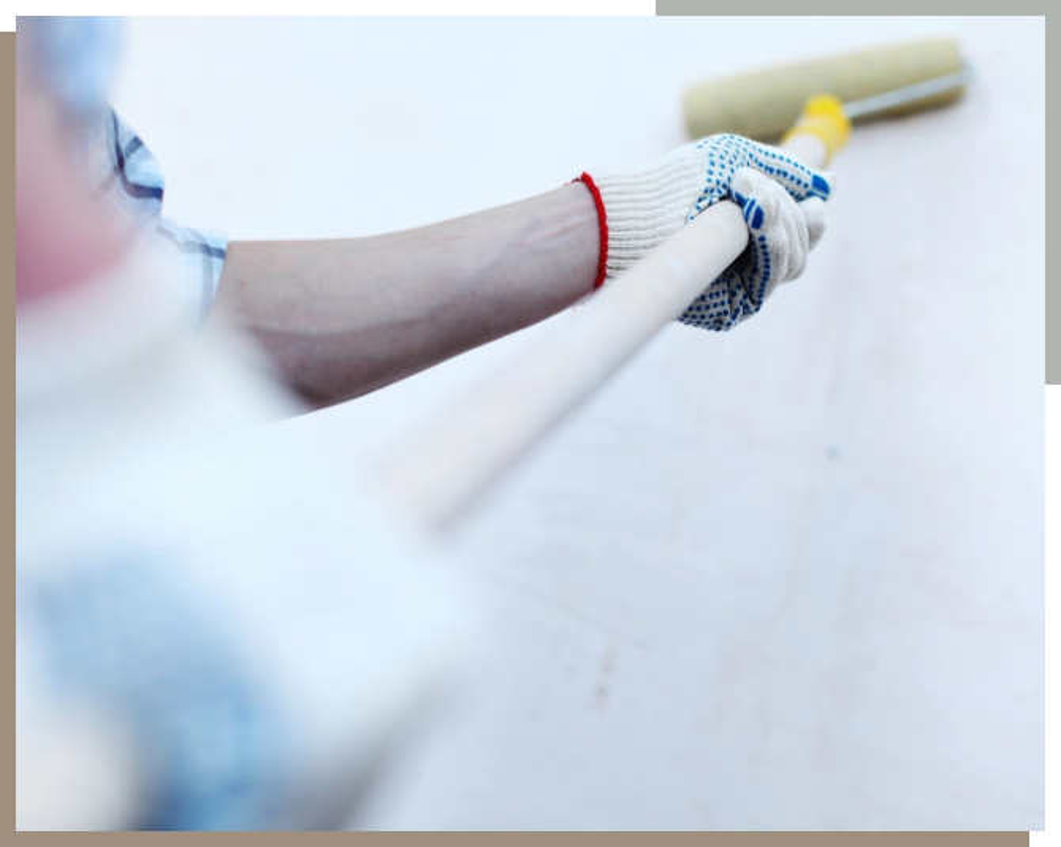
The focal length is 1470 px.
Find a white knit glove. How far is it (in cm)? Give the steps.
Location: (694, 192)
Opposite edges: (599, 211), (824, 224)
Span in the image = sqrt((824 - 599)^2 + (224 - 211)^2) = 225 px
Real span: about 15.1 cm
Distance = focal length * real span / span in the image = 1470 * 15.1 / 225 = 98.7 cm
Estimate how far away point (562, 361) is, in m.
0.70
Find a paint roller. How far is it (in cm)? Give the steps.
Location: (665, 271)
Opposite edges: (409, 508), (946, 38)
Span in the image = sqrt((946 - 409)^2 + (508 - 38)^2) = 714 px
Real span: about 38.2 cm
Distance = focal length * real span / span in the image = 1470 * 38.2 / 714 = 78.6 cm
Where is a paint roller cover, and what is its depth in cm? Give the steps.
Location: (805, 79)
Opposite edges: (688, 114), (960, 57)
Span in the image = sqrt((960 - 688)^2 + (114 - 57)^2) = 278 px
Real span: about 24.0 cm
Distance = focal length * real span / span in the image = 1470 * 24.0 / 278 = 126.9 cm
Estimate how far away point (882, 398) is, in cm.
120.5
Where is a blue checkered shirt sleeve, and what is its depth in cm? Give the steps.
Location: (144, 214)
Opposite edges: (98, 127), (212, 301)
Span in the image = sqrt((212 - 98)^2 + (301 - 127)^2) = 208 px
Real span: about 12.8 cm
Distance = focal length * real span / span in the image = 1470 * 12.8 / 208 = 90.5 cm
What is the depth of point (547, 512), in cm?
126.8
